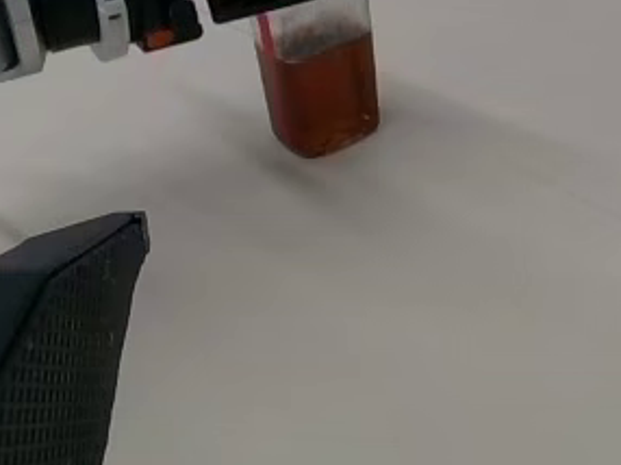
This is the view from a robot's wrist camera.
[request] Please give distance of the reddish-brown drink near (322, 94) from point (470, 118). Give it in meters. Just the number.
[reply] 0.09
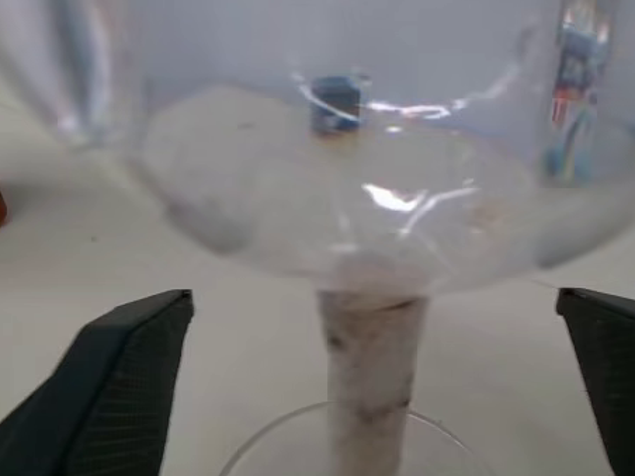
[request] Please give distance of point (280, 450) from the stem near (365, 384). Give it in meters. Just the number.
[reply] 0.05
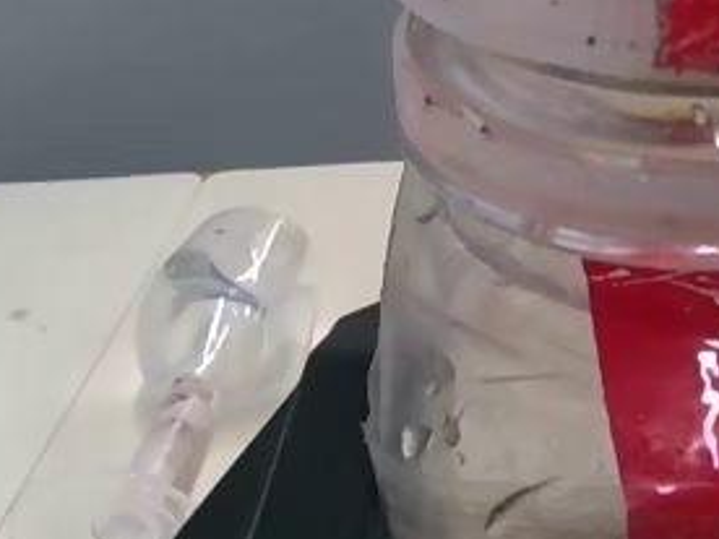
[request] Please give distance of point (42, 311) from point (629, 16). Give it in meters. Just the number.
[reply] 0.50
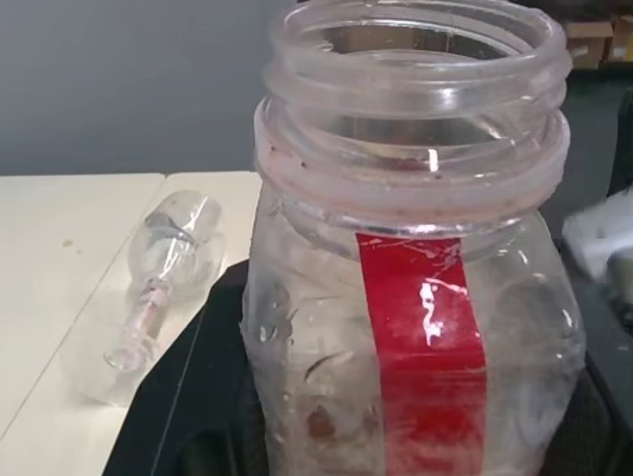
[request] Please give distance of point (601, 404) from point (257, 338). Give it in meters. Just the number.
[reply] 0.04
